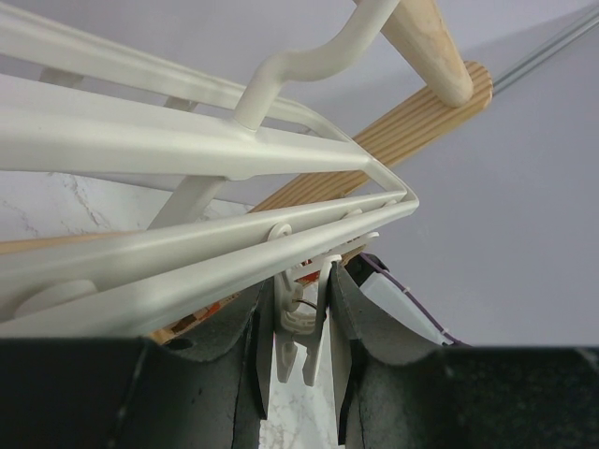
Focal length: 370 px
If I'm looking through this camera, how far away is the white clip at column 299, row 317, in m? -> I'd say 0.142 m.
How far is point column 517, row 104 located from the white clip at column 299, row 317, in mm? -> Just about 933 mm.
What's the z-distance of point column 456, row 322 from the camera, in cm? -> Looks like 89.4 cm.
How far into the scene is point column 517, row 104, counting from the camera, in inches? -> It's roughly 33.8 in from the lens.
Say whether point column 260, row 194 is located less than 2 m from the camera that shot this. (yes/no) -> Yes
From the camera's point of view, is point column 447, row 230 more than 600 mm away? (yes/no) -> Yes
